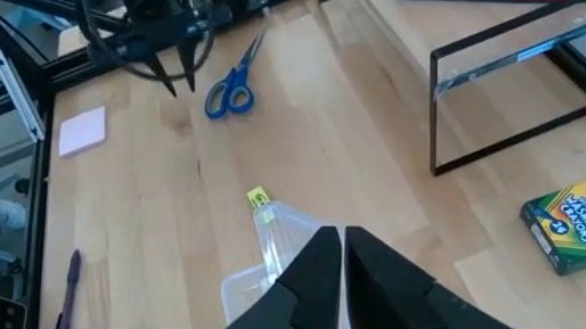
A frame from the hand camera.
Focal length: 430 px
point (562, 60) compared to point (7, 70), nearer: Point (562, 60).
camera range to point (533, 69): 55.3 cm.
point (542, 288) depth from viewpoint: 40.5 cm.
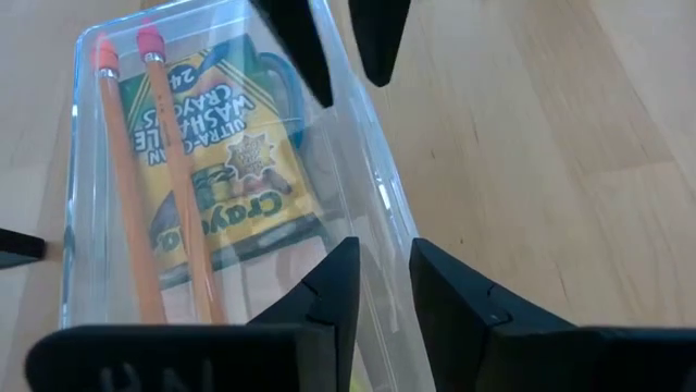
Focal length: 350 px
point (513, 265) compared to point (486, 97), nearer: Point (513, 265).
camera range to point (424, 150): 18.4 cm.
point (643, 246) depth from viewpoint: 15.6 cm.
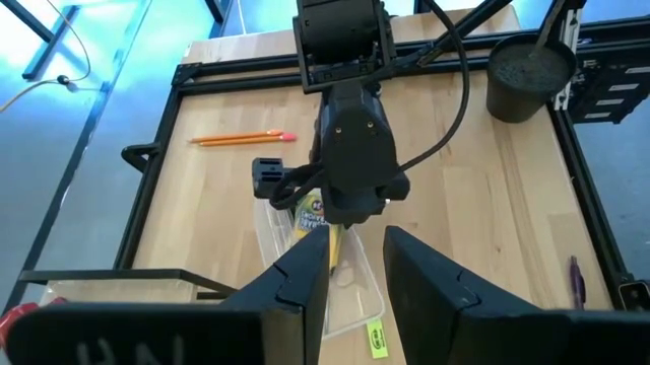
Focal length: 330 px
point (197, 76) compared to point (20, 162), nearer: Point (197, 76).
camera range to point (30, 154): 210.5 cm.
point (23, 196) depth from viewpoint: 195.8 cm.
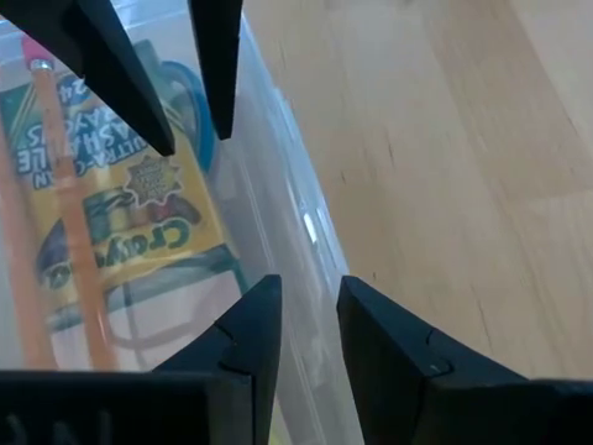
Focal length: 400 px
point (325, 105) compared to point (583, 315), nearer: Point (583, 315).
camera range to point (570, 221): 18.3 cm.
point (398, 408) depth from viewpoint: 6.5 cm.
